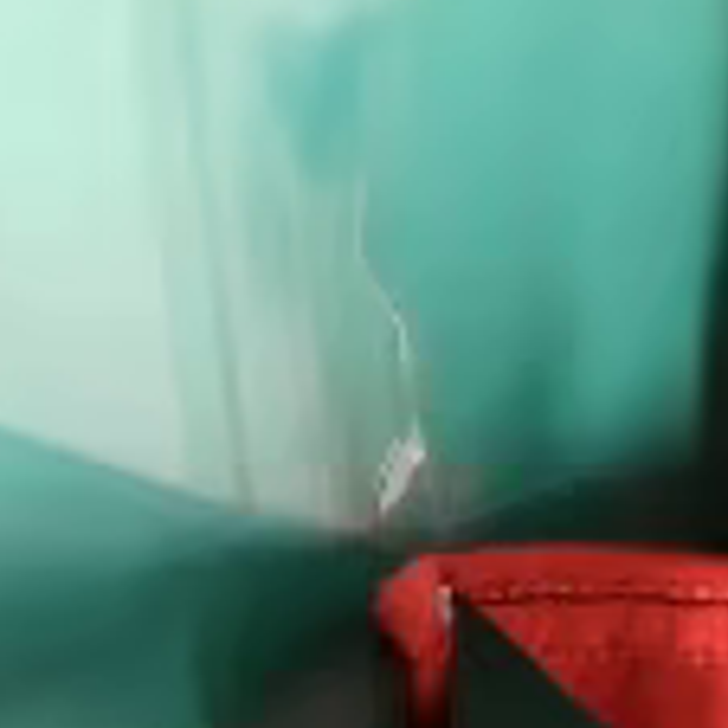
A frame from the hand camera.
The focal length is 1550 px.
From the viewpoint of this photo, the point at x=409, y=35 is 12.9 centimetres away.
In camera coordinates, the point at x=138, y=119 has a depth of 11.9 centimetres.
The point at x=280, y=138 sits 12.6 centimetres from the camera.
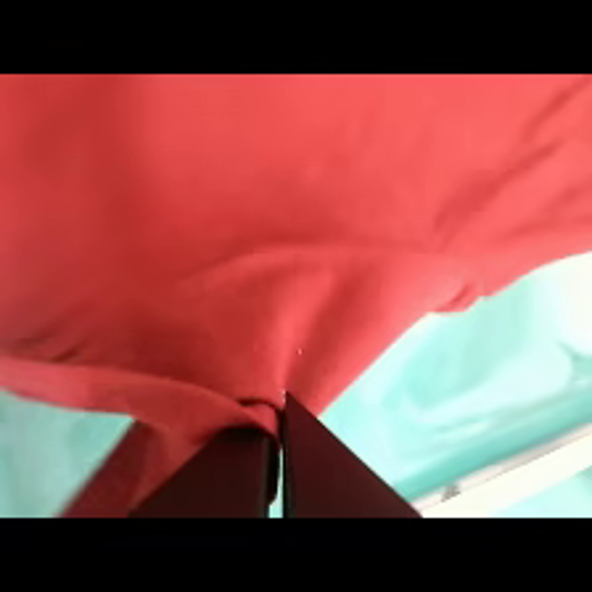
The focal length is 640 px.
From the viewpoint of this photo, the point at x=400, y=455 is 41.7 centimetres away.
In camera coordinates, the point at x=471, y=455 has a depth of 45.0 centimetres.
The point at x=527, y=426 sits 47.2 centimetres from the camera.
